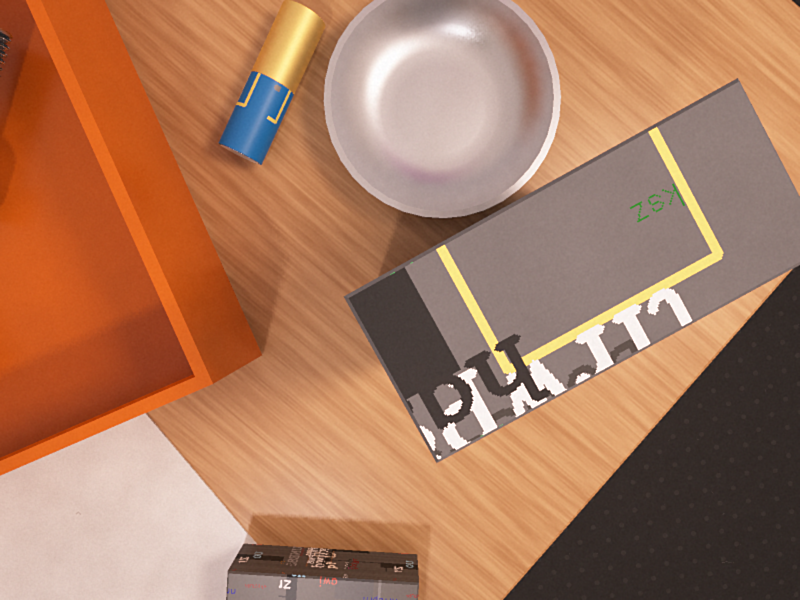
### The battery at 272,82 or the box at 584,271, farther from camera?
the battery

### Let me know the depth of the bowl at 442,103.
27.6 cm

### Find the distance between the spot at 59,170 and the camera.
27.7 cm

### From this vantage point, how far off is the spot at 103,2?
27.3 cm

